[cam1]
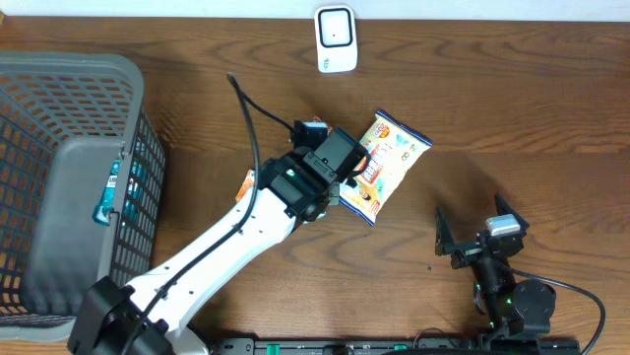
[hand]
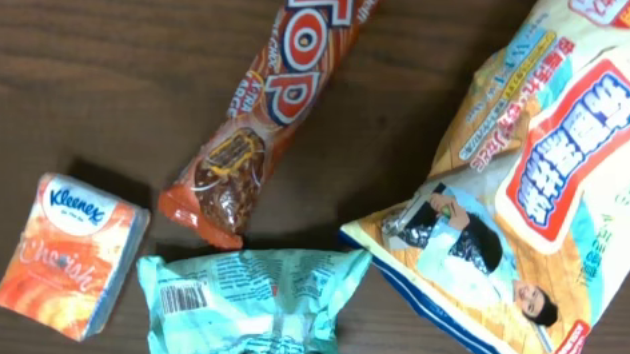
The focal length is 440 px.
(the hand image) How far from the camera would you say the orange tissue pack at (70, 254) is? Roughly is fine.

~21 cm.

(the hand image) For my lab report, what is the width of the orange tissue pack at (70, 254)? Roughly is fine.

~5 cm.

